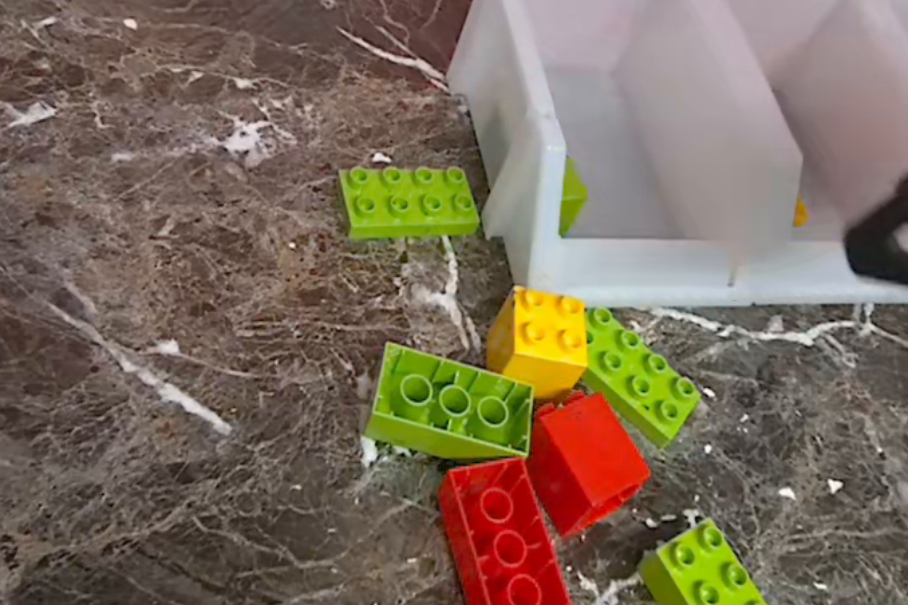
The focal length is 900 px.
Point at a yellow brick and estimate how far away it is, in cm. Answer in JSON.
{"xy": [535, 341], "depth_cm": 36.5}
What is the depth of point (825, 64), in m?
0.539
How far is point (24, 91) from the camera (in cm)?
40.0
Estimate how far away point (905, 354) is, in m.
0.488
